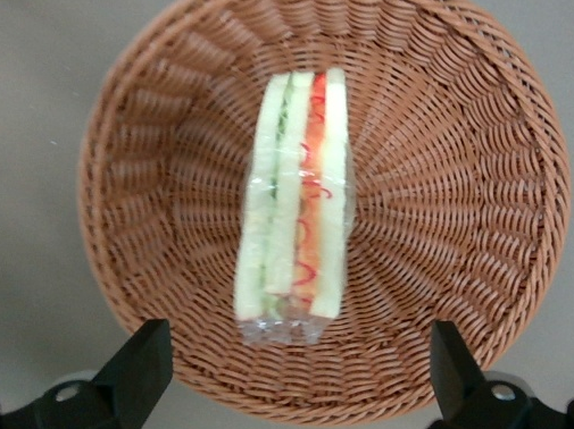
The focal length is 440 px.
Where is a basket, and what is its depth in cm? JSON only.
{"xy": [471, 192], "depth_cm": 30.2}
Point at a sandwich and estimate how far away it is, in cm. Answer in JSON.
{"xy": [294, 203], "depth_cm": 21.5}
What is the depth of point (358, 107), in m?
0.285
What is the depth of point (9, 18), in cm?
28.5
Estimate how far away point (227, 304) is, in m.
0.320
